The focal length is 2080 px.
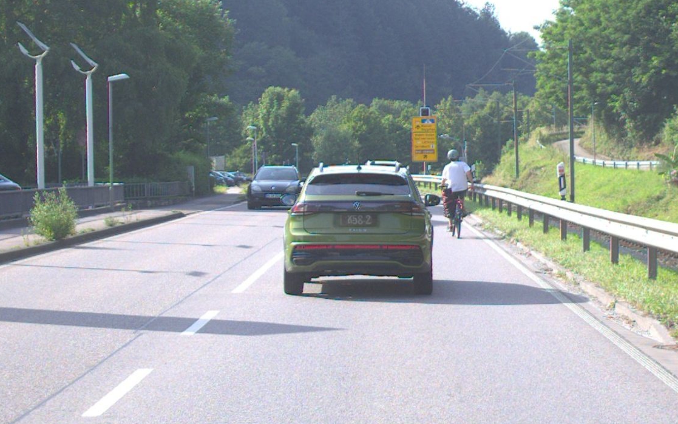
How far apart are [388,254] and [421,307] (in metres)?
1.18

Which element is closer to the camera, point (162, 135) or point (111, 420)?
point (111, 420)

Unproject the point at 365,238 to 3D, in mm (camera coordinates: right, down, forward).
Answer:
(283, 286, 22694)

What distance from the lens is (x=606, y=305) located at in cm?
2194

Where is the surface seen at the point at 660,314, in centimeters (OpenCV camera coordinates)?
(305, 96, 1964)

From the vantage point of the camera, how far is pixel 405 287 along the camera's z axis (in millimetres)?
24962

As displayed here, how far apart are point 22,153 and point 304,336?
58.7 meters

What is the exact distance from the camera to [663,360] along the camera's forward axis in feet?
51.6

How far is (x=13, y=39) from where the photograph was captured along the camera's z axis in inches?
2917

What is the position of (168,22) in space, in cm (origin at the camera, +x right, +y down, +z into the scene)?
(-652, -720, 7995)

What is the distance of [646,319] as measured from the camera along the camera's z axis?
19.9 m

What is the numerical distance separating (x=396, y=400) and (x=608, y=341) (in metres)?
4.72

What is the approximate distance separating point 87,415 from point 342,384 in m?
2.33

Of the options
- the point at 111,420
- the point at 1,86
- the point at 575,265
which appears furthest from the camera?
the point at 1,86

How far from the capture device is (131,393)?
45.2 feet

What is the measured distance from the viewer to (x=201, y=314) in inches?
812

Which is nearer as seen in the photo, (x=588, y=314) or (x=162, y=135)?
(x=588, y=314)

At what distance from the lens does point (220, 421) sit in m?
12.3

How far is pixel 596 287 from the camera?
25.1 m

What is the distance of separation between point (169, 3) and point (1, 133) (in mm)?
8456

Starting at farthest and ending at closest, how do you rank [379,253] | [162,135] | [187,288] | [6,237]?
[162,135], [6,237], [187,288], [379,253]

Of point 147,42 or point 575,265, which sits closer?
point 575,265

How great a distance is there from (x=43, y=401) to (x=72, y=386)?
938 mm
